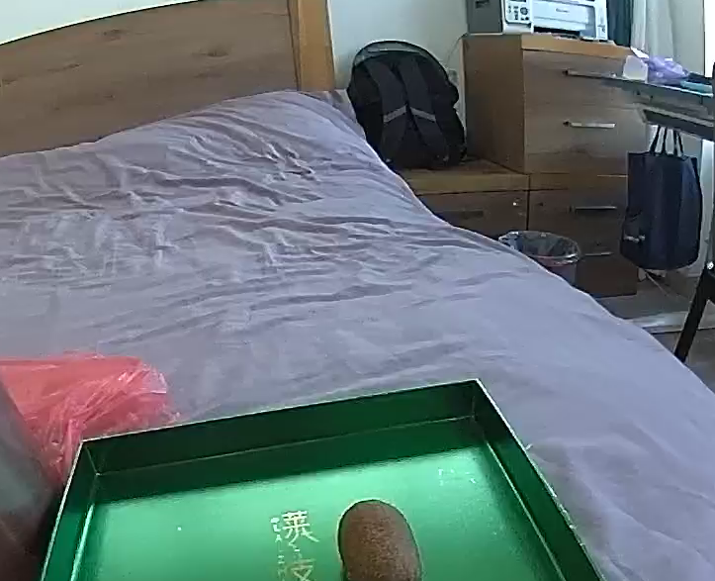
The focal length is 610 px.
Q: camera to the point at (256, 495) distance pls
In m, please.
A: 0.386 meters
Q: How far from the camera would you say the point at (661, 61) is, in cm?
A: 135.9 centimeters
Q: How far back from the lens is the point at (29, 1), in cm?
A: 155.3 centimeters
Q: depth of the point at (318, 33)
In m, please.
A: 1.763 meters
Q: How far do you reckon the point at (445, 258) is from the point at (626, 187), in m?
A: 1.295 meters
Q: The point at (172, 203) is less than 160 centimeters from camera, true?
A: yep
